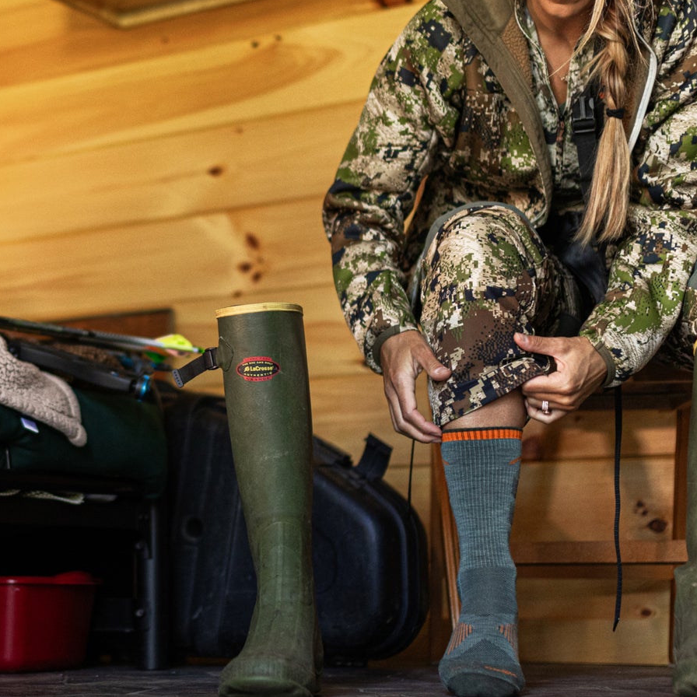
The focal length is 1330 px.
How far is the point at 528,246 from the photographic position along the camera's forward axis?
1404 millimetres

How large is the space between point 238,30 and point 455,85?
94 cm

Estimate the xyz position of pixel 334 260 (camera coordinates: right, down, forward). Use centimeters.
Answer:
(-2, -10, 150)

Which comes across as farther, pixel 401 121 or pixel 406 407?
pixel 401 121

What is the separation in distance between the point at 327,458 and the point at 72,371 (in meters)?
0.37

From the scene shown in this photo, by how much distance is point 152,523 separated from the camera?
1829 mm

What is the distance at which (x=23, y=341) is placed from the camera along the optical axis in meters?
1.70

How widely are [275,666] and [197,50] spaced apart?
5.06 feet

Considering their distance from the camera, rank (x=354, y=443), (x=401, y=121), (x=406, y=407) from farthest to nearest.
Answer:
(x=354, y=443)
(x=401, y=121)
(x=406, y=407)

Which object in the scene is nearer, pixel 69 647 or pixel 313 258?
pixel 69 647

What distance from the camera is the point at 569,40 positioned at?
1.56m

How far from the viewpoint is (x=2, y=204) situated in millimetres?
2632

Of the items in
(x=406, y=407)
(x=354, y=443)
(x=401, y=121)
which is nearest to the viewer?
(x=406, y=407)

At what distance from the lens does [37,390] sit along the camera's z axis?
5.33ft

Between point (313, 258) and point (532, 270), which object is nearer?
point (532, 270)

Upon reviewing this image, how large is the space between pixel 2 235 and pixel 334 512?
3.84 ft

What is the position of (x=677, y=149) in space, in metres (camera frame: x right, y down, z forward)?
(0.37, -0.22, 1.48)

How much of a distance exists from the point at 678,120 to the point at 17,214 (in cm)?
152

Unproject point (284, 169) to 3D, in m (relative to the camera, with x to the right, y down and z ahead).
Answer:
(-0.11, -0.31, 2.33)

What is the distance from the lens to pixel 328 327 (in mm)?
2258

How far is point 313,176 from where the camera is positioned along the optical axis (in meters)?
2.30

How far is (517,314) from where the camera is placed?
130 cm

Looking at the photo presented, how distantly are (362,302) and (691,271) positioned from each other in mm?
348
